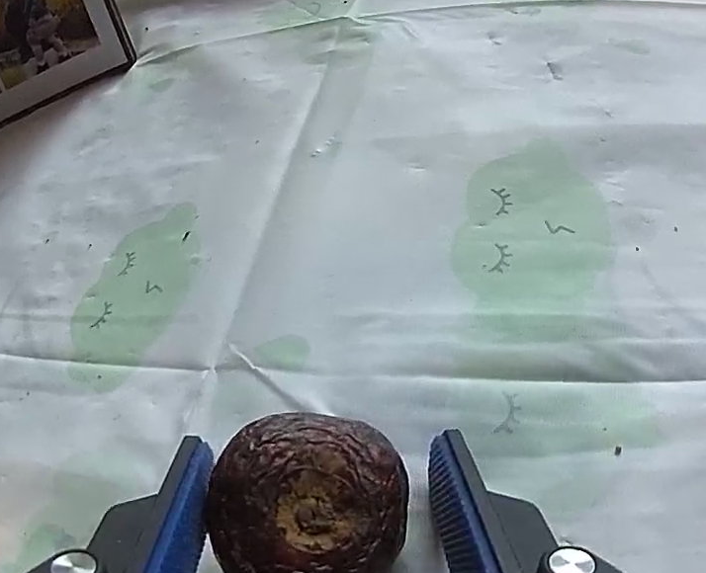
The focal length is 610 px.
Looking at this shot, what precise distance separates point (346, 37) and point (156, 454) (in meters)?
0.199

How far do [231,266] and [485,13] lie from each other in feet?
0.537

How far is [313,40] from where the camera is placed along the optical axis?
0.876 feet

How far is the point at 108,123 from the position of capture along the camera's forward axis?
0.270m

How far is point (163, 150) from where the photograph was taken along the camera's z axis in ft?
0.782

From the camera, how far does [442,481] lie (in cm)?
11.3

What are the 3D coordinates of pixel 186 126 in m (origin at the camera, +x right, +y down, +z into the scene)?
(-0.070, -0.068, 0.246)

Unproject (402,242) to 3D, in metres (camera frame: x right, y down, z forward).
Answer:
(0.014, -0.012, 0.172)

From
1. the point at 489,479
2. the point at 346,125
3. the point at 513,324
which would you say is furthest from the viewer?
the point at 346,125

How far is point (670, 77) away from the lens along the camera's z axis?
7.60 inches

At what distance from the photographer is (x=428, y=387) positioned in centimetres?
14.1

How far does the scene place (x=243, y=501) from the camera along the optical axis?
0.105m

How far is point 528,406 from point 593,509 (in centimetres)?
2.8

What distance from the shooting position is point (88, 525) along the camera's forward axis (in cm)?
13.7

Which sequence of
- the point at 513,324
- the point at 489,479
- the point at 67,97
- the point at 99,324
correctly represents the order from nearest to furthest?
the point at 489,479 → the point at 513,324 → the point at 99,324 → the point at 67,97

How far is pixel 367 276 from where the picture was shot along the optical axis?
0.168m

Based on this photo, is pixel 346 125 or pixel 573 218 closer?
pixel 573 218

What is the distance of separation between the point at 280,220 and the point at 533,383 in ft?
0.315

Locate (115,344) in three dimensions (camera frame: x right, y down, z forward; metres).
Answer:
(-0.072, 0.018, 0.175)

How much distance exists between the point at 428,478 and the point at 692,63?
185 mm

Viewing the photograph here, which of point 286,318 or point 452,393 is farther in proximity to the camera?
point 286,318

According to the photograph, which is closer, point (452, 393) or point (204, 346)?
point (452, 393)

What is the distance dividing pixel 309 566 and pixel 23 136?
29.2 cm
